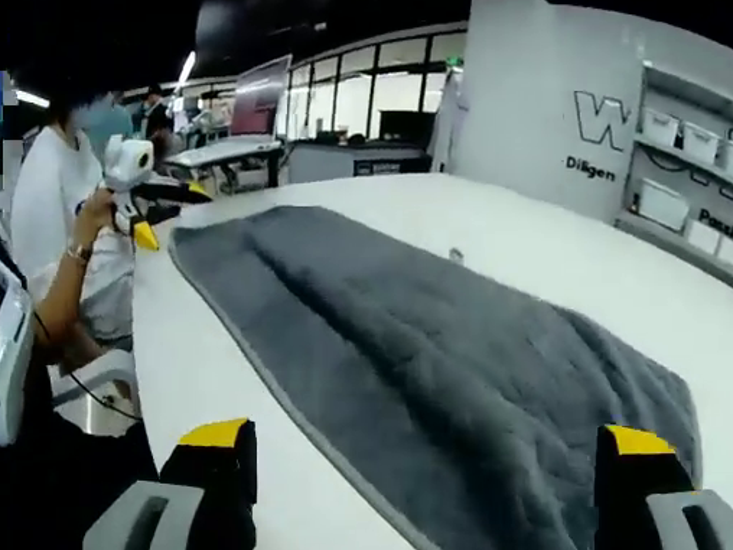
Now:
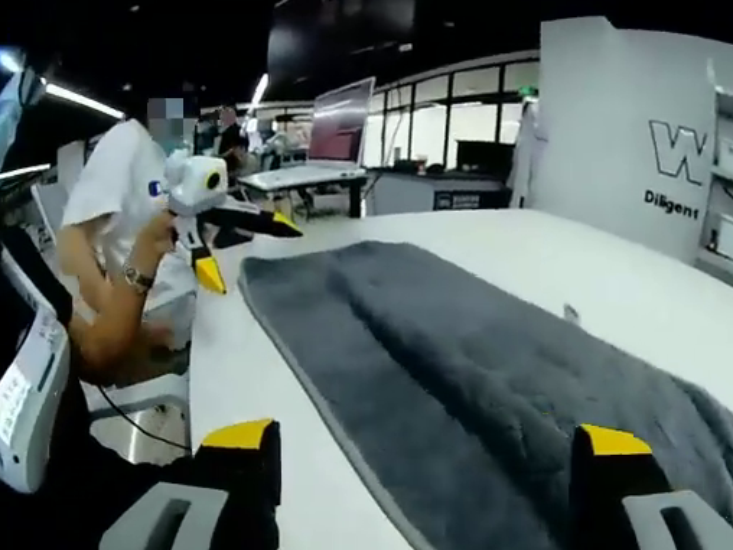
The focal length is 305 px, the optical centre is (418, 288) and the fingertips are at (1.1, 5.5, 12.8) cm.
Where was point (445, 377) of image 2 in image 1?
[339, 315]
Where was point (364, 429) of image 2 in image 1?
[287, 371]
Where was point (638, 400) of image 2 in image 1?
[512, 325]
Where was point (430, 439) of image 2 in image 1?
[340, 375]
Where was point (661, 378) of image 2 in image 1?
[541, 308]
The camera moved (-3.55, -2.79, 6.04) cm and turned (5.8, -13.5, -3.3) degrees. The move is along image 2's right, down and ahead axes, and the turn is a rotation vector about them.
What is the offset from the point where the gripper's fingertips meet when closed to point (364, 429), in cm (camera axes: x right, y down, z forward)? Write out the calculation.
Match in image 1: (287, 371)
Lens distortion: too large to triangulate
Estimated depth ≈ 19.0 cm
Right of the camera ≈ -3.7 cm
Down from the camera ≈ 9.6 cm
From the fingertips = (right, down, depth) - fingertips = (-3.7, 9.6, 19.0) - (1.1, 5.5, 12.8) = (-4.8, 4.1, 6.2) cm
Would the fingertips close on that exact spot? no
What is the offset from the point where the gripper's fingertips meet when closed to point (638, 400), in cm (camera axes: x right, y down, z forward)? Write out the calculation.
Match in image 1: (512, 325)
Lens distortion: too large to triangulate
Estimated depth ≈ 21.0 cm
Right of the camera ≈ 19.9 cm
Down from the camera ≈ 10.1 cm
From the fingertips = (right, down, depth) - fingertips = (19.9, 10.1, 21.0) - (1.1, 5.5, 12.8) = (18.8, 4.6, 8.2) cm
Would the fingertips close on that exact spot? no
